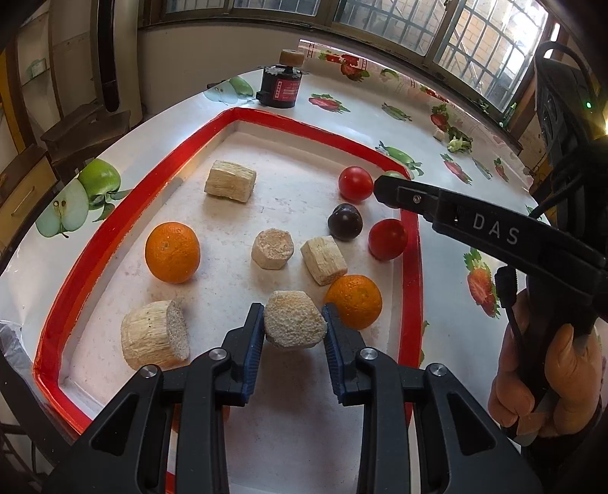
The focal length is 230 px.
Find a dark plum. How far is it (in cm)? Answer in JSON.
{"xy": [345, 227], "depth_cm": 16.6}
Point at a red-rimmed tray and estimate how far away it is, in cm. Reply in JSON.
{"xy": [412, 243], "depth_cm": 16.8}
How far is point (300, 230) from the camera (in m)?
0.177
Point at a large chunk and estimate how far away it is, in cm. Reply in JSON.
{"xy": [155, 334], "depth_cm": 8.6}
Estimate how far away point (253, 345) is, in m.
0.086
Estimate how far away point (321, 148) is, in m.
0.233
